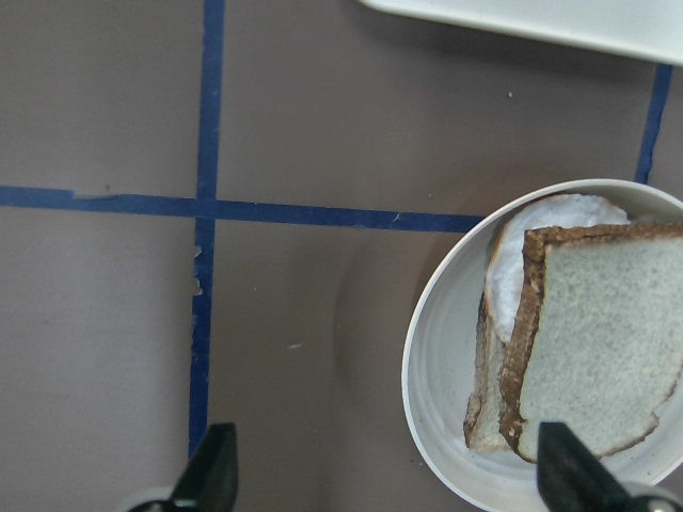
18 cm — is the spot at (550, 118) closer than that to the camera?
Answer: no
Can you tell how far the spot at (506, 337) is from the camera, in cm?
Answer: Somewhere near 26.4 cm.
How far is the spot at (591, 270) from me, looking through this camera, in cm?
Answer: Approximately 23.0 cm.
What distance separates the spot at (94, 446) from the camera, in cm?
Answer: Its depth is about 27.3 cm.
